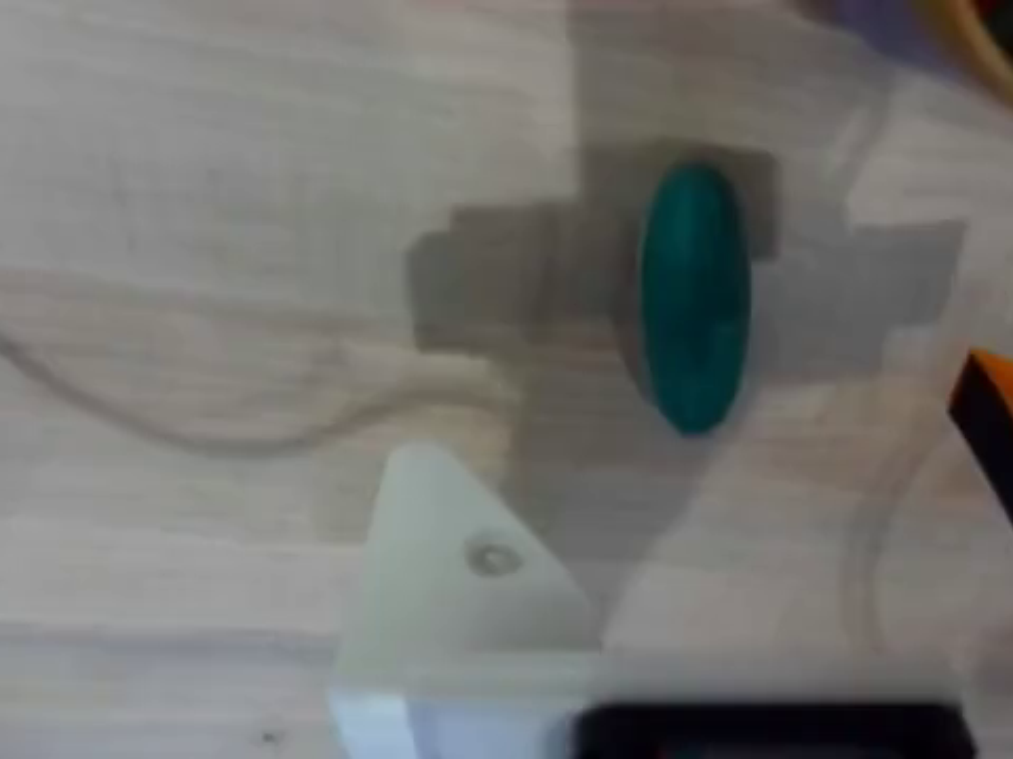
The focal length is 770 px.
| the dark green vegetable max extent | 8.5 cm |
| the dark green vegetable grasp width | 3.4 cm |
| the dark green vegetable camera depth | 23.0 cm |
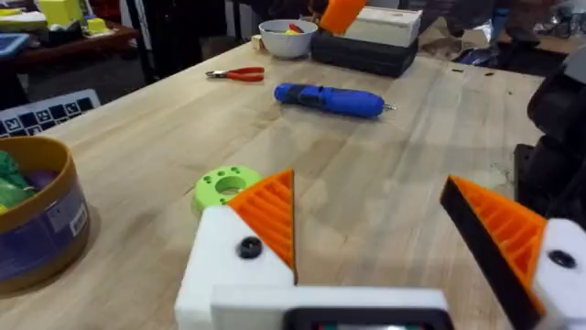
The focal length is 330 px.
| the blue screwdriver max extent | 22.7 cm |
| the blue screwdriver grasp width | 4.6 cm |
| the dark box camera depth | 77.6 cm |
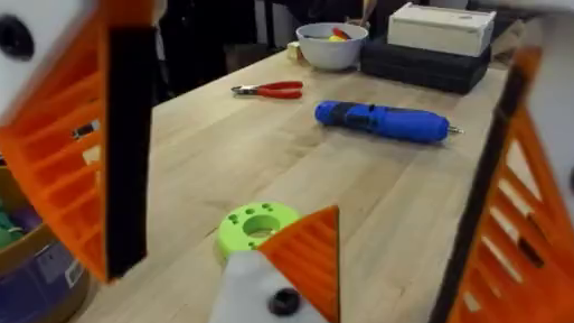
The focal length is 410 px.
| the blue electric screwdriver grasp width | 4.6 cm |
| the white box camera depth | 77.5 cm |
